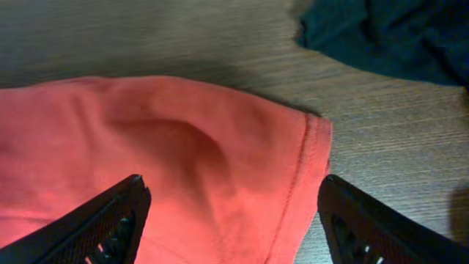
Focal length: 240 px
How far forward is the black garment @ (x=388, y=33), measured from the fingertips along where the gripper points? 3.0 in
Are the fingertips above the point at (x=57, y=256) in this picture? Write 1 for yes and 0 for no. 1
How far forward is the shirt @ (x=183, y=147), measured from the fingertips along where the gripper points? 2.3 in
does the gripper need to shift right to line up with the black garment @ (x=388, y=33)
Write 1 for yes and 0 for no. 1
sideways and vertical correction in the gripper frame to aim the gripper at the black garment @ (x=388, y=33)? 3.5 in right and 2.6 in up
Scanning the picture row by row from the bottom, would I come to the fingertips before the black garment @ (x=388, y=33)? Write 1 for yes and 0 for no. 1
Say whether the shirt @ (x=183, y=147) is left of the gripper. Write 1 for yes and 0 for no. 1
